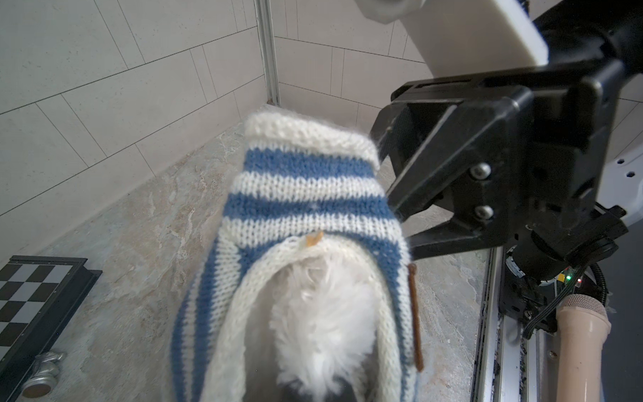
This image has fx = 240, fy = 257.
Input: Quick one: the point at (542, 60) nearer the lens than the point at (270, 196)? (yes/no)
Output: no
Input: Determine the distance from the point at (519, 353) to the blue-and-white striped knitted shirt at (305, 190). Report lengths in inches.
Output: 16.9 in
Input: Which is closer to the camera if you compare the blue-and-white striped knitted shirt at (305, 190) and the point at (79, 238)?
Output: the blue-and-white striped knitted shirt at (305, 190)
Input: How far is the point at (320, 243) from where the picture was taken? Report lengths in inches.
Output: 3.2 in
